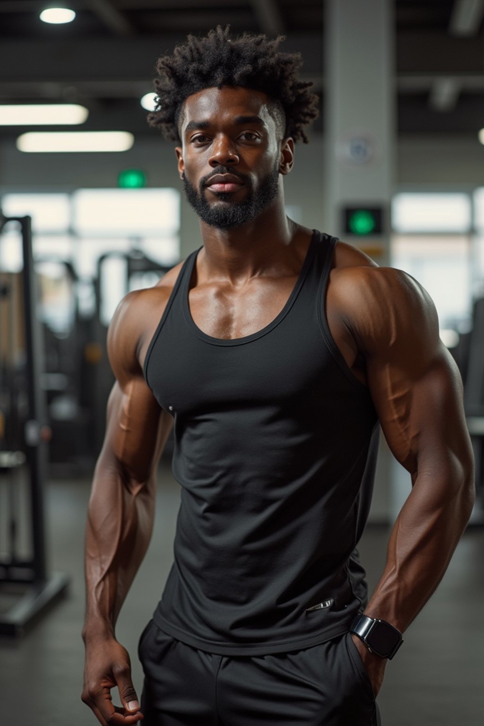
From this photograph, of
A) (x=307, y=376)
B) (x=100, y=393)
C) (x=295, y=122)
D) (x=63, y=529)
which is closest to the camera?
(x=307, y=376)

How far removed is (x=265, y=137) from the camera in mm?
1227

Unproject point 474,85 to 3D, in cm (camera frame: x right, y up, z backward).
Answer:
(225, 269, -783)

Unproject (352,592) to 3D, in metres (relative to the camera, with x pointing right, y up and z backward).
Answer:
(0.17, -0.35, -1.22)

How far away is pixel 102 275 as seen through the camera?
6805 mm

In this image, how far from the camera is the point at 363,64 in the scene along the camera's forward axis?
178 inches

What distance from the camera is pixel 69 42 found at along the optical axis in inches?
227

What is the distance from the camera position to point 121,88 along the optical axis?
6910 millimetres

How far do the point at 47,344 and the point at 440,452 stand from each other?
7.06 meters

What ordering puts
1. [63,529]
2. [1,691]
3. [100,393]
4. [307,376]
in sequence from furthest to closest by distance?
[100,393], [63,529], [1,691], [307,376]

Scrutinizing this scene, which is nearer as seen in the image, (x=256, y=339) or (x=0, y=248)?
(x=256, y=339)

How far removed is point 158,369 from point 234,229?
0.25 meters

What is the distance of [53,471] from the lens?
6.66m

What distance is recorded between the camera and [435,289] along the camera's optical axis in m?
10.5

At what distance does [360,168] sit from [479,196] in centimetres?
595

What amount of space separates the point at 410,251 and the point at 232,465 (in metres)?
9.73

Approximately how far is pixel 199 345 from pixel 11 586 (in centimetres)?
302

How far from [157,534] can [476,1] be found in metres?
3.91

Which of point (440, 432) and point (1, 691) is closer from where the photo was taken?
point (440, 432)

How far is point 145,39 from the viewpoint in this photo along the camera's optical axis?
19.0 ft

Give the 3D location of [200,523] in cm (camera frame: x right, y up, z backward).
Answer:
(-6, -25, -125)

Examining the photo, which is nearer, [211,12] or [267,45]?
[267,45]

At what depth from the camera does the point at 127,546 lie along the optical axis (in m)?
1.40
